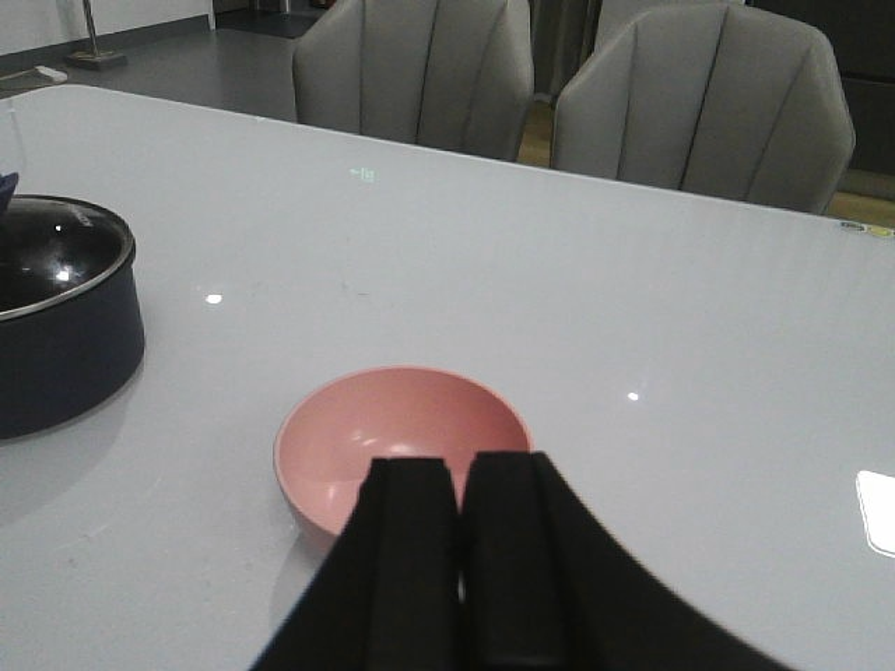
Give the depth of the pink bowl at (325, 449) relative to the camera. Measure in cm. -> 38.8cm
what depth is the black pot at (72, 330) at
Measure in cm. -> 40.8cm
